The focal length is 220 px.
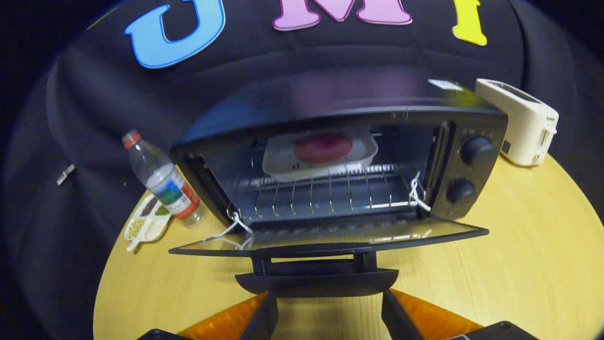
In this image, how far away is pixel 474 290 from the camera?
0.14 m

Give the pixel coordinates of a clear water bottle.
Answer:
[163, 177]

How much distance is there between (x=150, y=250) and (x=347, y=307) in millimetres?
319

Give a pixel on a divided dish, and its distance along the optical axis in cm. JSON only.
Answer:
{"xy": [146, 223], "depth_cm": 32.2}

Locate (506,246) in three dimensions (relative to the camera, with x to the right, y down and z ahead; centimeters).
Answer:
(26.0, 10.0, 16.8)

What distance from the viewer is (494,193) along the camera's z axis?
0.803 feet

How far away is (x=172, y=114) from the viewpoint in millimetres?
615

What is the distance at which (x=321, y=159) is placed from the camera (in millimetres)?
332

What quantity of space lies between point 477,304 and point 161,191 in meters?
0.41

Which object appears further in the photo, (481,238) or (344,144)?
(344,144)

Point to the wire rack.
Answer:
(323,193)

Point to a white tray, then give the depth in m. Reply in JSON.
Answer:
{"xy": [364, 153], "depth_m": 0.321}

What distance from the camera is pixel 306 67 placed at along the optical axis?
0.56 meters

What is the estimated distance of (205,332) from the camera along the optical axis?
7.0 cm

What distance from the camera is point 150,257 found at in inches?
10.34

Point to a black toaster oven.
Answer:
(473, 156)

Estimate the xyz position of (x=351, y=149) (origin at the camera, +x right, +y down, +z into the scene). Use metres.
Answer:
(0.075, -0.038, 0.337)

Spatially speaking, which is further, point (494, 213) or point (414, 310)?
point (494, 213)

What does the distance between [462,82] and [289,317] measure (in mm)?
860

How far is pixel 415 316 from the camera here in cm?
7.8

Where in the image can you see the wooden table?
(534, 259)

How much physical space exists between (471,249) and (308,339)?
8.71 inches

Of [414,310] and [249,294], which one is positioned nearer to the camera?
[414,310]
